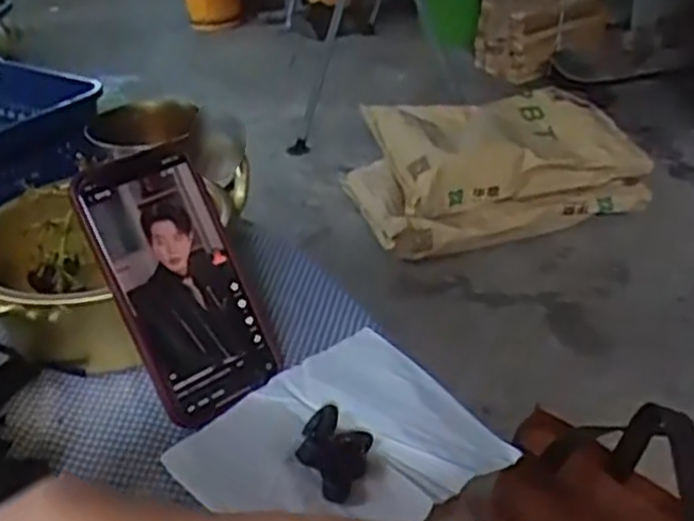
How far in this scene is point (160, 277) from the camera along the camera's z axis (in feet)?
1.54

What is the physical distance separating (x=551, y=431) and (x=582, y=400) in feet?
3.10

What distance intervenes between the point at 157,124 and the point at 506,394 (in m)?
1.20

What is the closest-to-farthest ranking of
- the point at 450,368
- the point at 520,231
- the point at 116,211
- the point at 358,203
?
the point at 116,211 < the point at 450,368 < the point at 520,231 < the point at 358,203

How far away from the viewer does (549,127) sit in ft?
7.75

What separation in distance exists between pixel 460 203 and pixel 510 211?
138 millimetres

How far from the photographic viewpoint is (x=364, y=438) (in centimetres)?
44.6

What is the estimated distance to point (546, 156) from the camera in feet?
7.22

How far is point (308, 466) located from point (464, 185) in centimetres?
187.0

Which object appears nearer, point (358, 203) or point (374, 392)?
point (374, 392)

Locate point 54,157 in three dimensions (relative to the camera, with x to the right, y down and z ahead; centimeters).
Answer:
(-24.8, -8.7, 67.9)

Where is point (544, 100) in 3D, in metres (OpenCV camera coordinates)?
(0.636, -0.514, 2.556)

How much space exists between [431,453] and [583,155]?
195.2cm

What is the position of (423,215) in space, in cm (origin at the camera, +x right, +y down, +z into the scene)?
(21.6, -12.7, 223.3)

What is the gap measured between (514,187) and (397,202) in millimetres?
339

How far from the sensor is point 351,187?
7.877 feet

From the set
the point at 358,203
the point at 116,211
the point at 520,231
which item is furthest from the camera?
the point at 358,203

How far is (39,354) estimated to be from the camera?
0.52 m

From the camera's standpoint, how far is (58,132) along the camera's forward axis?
0.67 metres

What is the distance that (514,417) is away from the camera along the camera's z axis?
166.0 cm

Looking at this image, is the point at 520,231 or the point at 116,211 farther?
the point at 520,231

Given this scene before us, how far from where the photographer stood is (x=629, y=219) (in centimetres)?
221.1

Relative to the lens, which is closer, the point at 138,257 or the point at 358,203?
the point at 138,257
